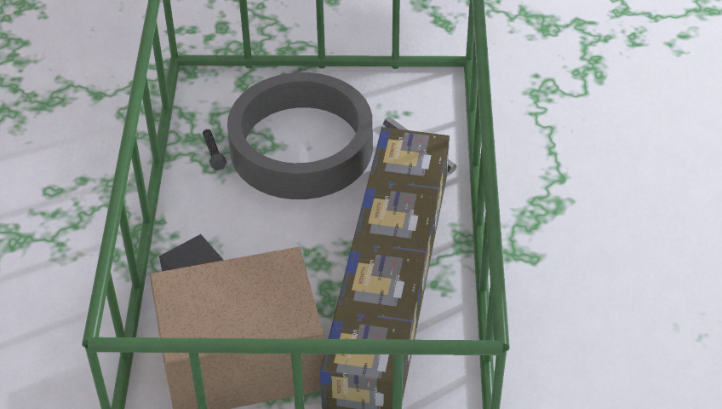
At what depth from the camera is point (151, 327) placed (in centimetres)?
78.4

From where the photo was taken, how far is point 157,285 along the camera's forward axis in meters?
0.737

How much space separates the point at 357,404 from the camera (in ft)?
2.410

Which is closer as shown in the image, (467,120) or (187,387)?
(187,387)

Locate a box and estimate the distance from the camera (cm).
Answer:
(238,311), 72.4 cm

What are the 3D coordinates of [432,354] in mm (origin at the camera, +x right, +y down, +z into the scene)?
(35, 74, 662)

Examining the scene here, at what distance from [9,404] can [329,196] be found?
23.5 centimetres

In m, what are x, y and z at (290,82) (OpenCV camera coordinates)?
(-0.047, -0.081, 0.892)

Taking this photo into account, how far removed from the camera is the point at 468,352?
661 millimetres

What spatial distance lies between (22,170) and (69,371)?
0.549ft

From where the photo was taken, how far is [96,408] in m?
0.746

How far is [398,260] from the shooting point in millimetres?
770

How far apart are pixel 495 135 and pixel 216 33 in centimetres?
21.9

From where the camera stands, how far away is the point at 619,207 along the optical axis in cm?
84.6

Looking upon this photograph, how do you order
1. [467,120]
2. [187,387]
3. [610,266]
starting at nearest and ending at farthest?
[187,387]
[610,266]
[467,120]

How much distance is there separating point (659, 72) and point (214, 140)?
1.021 ft

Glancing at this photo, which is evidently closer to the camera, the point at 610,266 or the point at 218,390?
the point at 218,390

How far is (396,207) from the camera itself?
797 mm
